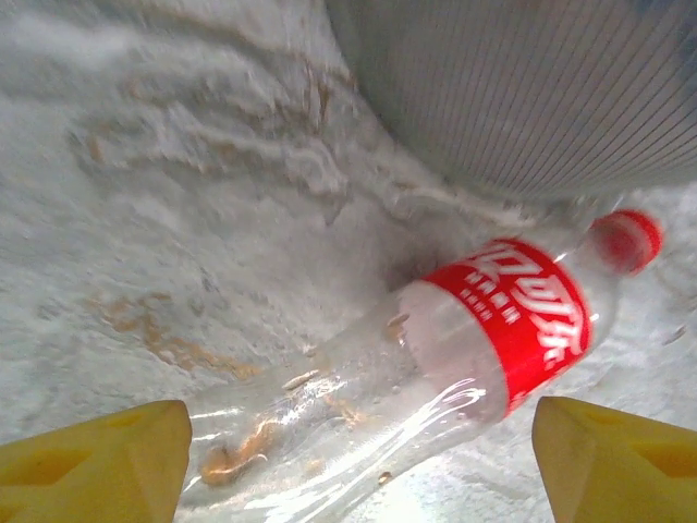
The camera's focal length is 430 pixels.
point <255, 37> farther than point <92, 232> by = 25 mm.
sensor-to-point <394, 268> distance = 196 mm.
point <61, 226> vs point <269, 144> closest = Point <61, 226>.
camera range to point <253, 144> = 172 mm.
